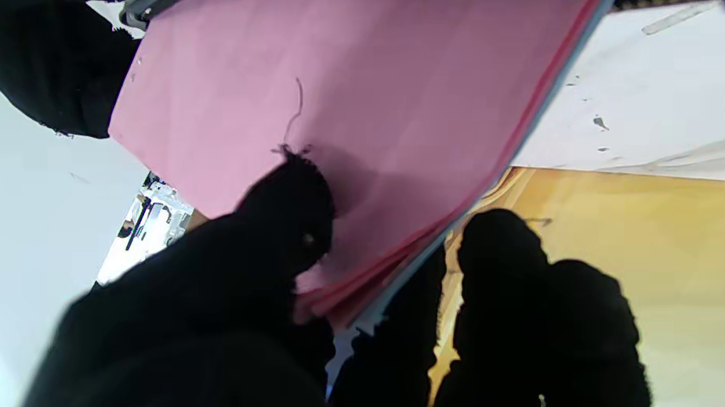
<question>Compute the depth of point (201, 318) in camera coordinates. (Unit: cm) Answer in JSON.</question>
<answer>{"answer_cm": 6.5}</answer>
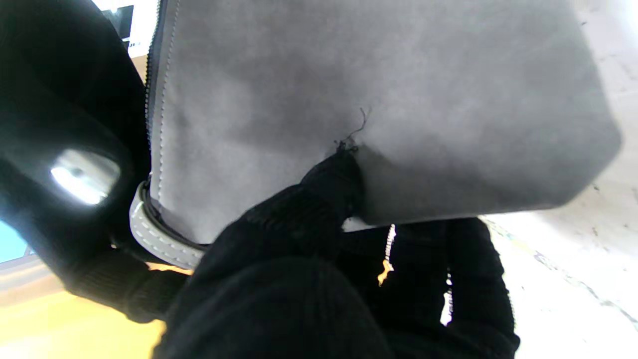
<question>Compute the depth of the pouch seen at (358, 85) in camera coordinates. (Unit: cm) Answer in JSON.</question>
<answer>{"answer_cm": 12.4}</answer>
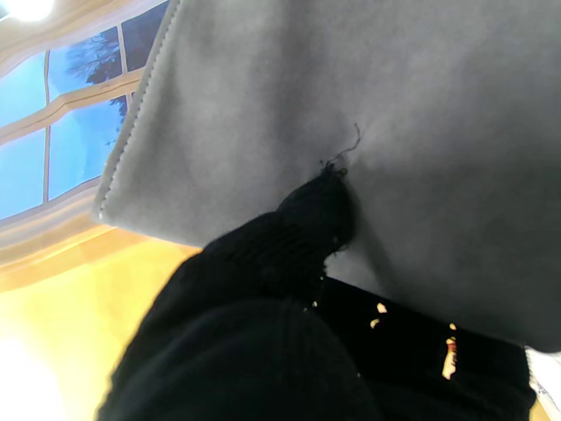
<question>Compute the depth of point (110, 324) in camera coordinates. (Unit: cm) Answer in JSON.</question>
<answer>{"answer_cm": 52.4}</answer>
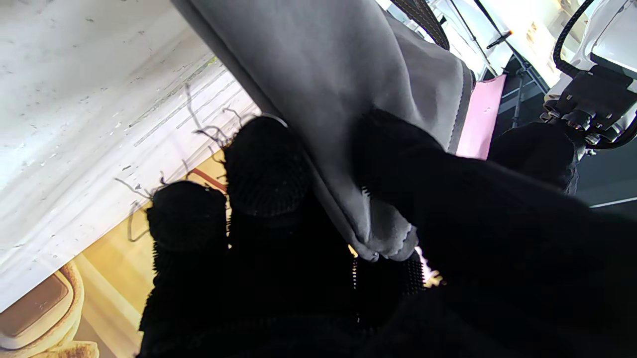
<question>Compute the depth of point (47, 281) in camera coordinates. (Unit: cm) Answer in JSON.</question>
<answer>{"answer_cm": 40.7}</answer>
